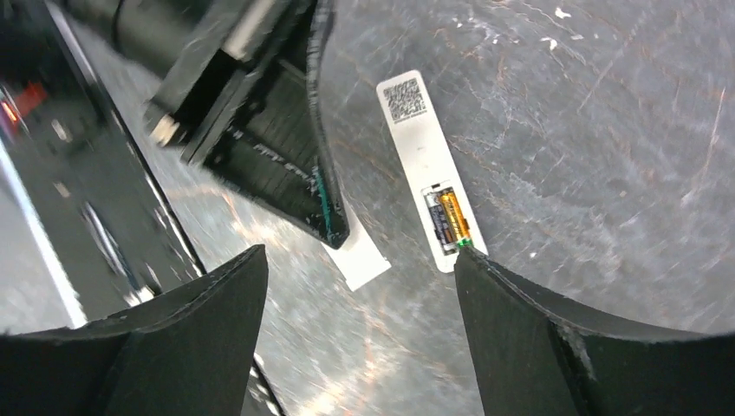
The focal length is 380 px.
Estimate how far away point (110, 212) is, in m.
0.34
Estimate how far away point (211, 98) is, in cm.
15.7
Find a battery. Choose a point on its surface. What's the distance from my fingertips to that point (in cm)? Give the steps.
Where the fingertips would meet: pixel (361, 251), depth ≈ 15.0 cm
Battery: pixel (442, 229), depth ≈ 26.4 cm
Forward = object depth − fingertip depth = 26.4 − 15.0 = 11.4 cm
Right of the fingertips ≈ 5.6 cm
Down from the fingertips ≈ -0.3 cm
Straight-line distance = √(forward² + right² + down²) = √(11.4² + 5.6² + (-0.3)²) = 12.7 cm
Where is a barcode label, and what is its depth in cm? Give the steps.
Location: (406, 106)
Edge pixels: (399, 83), (410, 117)
Apparent size = √((410 − 399)² + (117 − 83)²) = 36 px
Real size ≈ 2.7 cm
Depth = focal length × real size ÷ apparent size = 380 × 2.7 ÷ 36 = 28.5 cm
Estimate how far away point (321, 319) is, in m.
0.29
